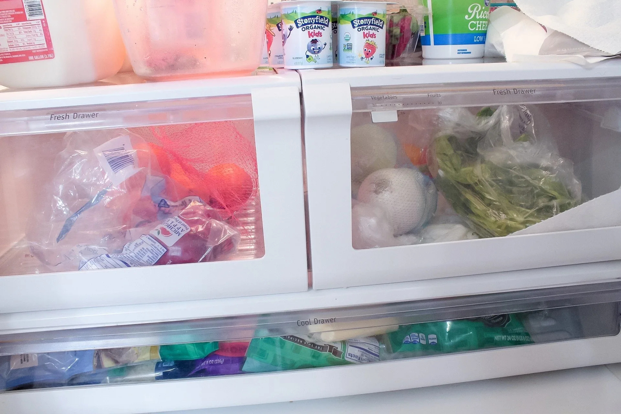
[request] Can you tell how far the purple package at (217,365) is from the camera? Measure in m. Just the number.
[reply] 0.695
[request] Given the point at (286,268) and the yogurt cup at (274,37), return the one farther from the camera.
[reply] yogurt cup at (274,37)
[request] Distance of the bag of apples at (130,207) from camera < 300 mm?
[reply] No.
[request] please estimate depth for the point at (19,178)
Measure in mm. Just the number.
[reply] 686
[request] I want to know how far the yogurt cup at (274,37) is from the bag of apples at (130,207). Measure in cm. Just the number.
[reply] 28.1
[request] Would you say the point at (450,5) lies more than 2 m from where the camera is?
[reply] No.
